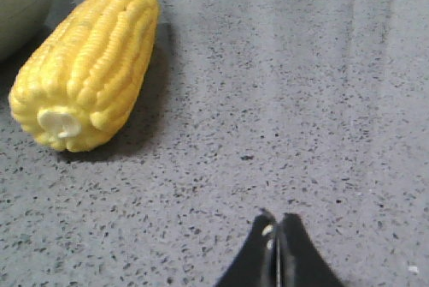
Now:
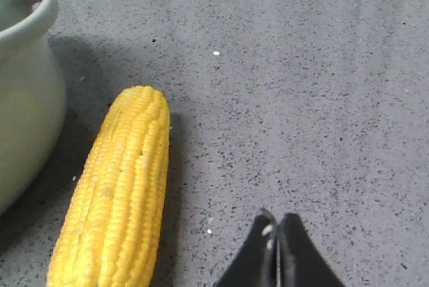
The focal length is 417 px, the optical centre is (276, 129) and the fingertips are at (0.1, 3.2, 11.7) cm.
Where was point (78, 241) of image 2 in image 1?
[49, 51]
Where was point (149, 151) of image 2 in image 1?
[133, 10]
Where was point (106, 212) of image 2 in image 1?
[82, 35]
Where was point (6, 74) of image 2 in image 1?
out of view
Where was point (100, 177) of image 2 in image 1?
[79, 17]
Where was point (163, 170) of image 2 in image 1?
[148, 36]
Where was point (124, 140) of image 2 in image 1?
out of view
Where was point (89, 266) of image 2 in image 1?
[58, 66]
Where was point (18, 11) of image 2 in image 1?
out of view
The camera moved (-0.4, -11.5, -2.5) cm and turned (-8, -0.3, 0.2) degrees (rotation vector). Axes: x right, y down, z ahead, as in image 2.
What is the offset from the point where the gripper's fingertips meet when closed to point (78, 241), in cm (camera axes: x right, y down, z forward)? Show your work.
Same point in image 1: (49, 51)
Lens distortion: small
With the camera's turn undone = (49, 51) rotated by (8, 0.3, -0.2) degrees = (43, -10)
Parallax in y = -10 - 241 = -251 px
Pixels from centre = -10 - 129 = -139 px
Depth = (focal length * move down - pixels from centre * move ahead) / parallax = (417 * (-11.5) - (-139) * (-2.5)) / (-251) = (-4795.5 - 347.5) / (-251) = -5143 / (-251) = 20.5 cm
Right of the camera: about -9.6 cm
Down from the camera: about 5.4 cm
From the fingertips = (right, down, depth) - fingertips = (-9.6, 5.4, 20.5) - (0.1, 3.2, 11.7) = (-9.7, 2.2, 8.8) cm
Would closing now pinch that exact spot? no
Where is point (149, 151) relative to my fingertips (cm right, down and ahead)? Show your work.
Same point in image 1: (133, 10)
Lens distortion: small
With the camera's turn undone = (133, 10) rotated by (8, 0.3, -0.2) degrees = (128, -55)
Parallax in y = -55 - 151 = -206 px
Pixels from centre = -55 - 129 = -184 px
Depth = (focal length * move down - pixels from centre * move ahead) / parallax = (417 * (-11.5) - (-184) * (-2.5)) / (-206) = (-4795.5 - 460) / (-206) = -5255.5 / (-206) = 25.5 cm
Right of the camera = (x - centre x) * depth / focal length = (149 - 276) * 25.5 / 417 = -7.8 cm
Down from the camera = (y - centre y) * depth / focal length = (151 - 129) * 25.5 / 417 = 1.3 cm
From the fingertips = (right, down, depth) - fingertips = (-7.8, 1.3, 25.5) - (0.1, 3.2, 11.7) = (-7.9, -1.9, 13.8) cm
Would closing now pinch that exact spot? no
